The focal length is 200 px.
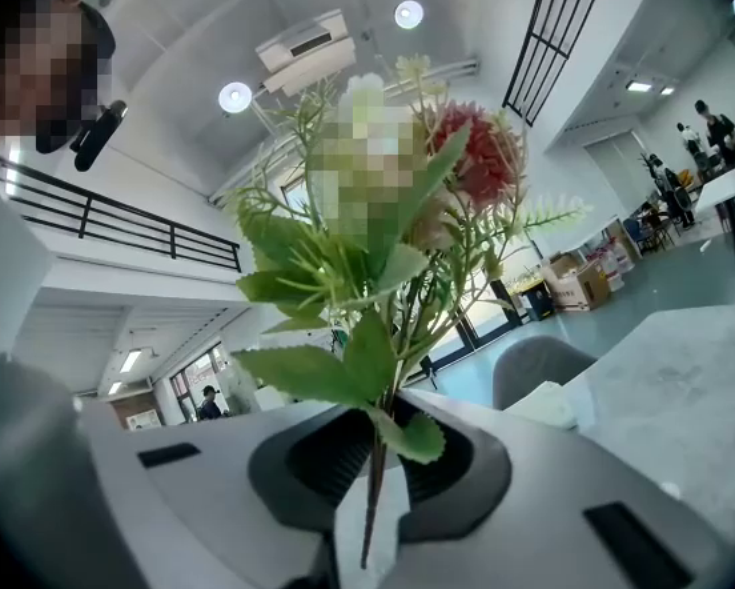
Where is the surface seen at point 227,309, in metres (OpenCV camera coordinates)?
(-2.735, 0.302, 3.521)

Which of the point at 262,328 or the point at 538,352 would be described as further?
the point at 262,328

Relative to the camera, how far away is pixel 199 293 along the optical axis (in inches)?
90.85

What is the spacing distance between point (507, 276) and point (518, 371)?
9.435 ft

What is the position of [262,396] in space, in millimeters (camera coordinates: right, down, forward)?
(-1624, 1560, 2754)

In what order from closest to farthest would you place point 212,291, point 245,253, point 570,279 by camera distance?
point 570,279
point 212,291
point 245,253

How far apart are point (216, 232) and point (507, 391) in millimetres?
4591

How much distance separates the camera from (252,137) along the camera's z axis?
11.319 ft

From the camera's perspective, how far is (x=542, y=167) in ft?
7.915

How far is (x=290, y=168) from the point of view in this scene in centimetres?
354.5

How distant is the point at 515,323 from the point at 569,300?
90.3cm

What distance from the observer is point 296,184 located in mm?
3847

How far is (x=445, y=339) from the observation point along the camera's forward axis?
297.6 cm

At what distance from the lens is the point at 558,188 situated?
2.337 m

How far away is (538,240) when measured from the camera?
2.563m

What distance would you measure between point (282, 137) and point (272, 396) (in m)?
4.419
